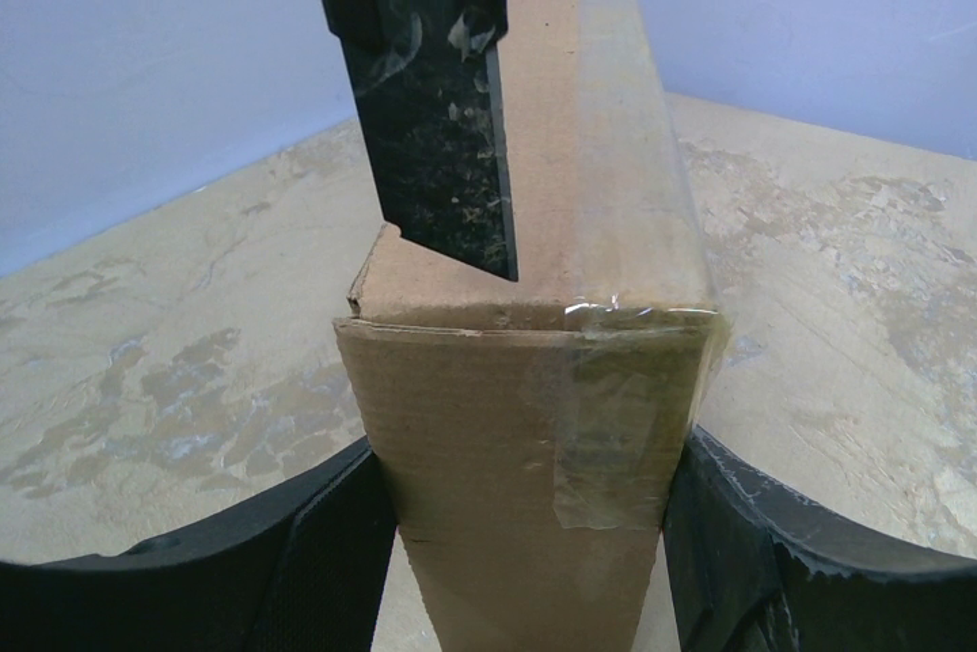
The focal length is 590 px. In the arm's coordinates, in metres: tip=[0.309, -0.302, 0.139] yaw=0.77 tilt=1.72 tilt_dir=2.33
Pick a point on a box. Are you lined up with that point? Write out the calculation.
Box: pixel (527, 379)
Where the gripper would land if it went straight down: (539, 426)
Gap right in the picture ≈ 0.002 m
Gap up in the picture ≈ -0.028 m (measured in the arm's xy plane; from this camera angle, the point appears above the landing spot)
Picture right, in the arm's axes = (cos(yaw), sin(yaw)) = (cos(0.77), sin(0.77)) = (0.718, 0.696)
Picture up, in the arm's axes = (-sin(yaw), cos(yaw)) = (-0.696, 0.718)
Move = gap right × picture right + gap up × picture up = 0.002 × (0.718, 0.696) + (-0.028) × (-0.696, 0.718) = (0.021, -0.019) m
Target = tip + move = (0.309, -0.302) + (0.021, -0.019) = (0.330, -0.321) m
Distance to move = √(0.021² + (-0.019)²) = 0.028 m
Lined up (within 0.02 m)? 0.028 ≥ 0.02, so no
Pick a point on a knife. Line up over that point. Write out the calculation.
Knife: pixel (419, 53)
Where the gripper would land if it went straight down: (539, 426)
Gap right in the picture ≈ -0.008 m
Gap up in the picture ≈ -0.021 m (measured in the arm's xy plane; from this camera angle, the point appears above the landing spot)
Picture right, in the arm's axes = (cos(yaw), sin(yaw)) = (cos(0.77), sin(0.77)) = (0.718, 0.696)
Picture up, in the arm's axes = (-sin(yaw), cos(yaw)) = (-0.696, 0.718)
Move = gap right × picture right + gap up × picture up = -0.008 × (0.718, 0.696) + (-0.021) × (-0.696, 0.718) = (0.009, -0.021) m
Target = tip + move = (0.309, -0.302) + (0.009, -0.021) = (0.318, -0.323) m
Distance to move = √(0.009² + (-0.021)²) = 0.023 m
Lined up to begin with (within 0.02 m)? 0.023 ≥ 0.02, so no
